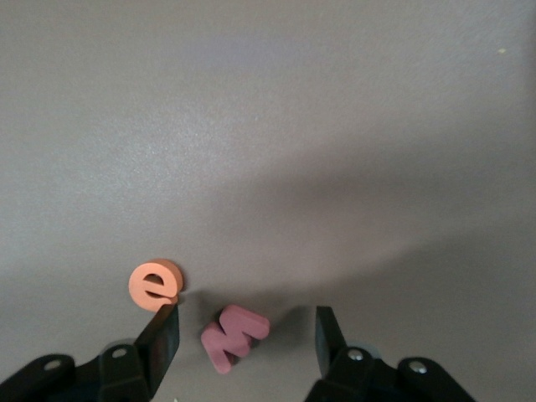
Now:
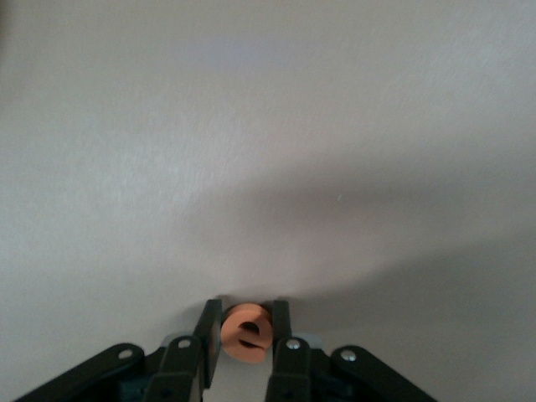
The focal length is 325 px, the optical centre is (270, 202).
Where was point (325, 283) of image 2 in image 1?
[249, 206]
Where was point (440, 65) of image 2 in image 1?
out of view
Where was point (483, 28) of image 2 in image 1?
out of view
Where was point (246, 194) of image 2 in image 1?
[167, 122]
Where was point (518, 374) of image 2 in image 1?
[444, 288]
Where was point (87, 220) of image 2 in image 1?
[18, 158]
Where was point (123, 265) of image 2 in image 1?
[56, 200]
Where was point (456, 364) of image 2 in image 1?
[384, 282]
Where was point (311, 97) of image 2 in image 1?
[223, 19]
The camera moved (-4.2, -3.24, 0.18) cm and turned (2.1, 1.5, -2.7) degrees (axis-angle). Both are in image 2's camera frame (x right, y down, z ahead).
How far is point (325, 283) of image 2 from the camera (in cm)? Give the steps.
Same point in image 1: (249, 206)
Lens distortion: small
Corrected for the turn = (249, 206) rotated by (-2.1, -1.5, 2.7) degrees = (240, 217)
Disparity in x = 240 − 325 = -85 px
Pixels from centre = 240 − 270 = -30 px
Depth = (focal length × move right − pixels from centre × move ahead) ÷ disparity = (325 × (-4.2) − (-30) × 0.18) ÷ (-85) = (-1365 − (-5.4)) ÷ (-85) = -1359.6 ÷ (-85) = 16.0 cm
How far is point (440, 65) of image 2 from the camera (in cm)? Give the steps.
Same point in image 1: out of view, so can't triangulate
Depth by eye ≈ 15.1 cm
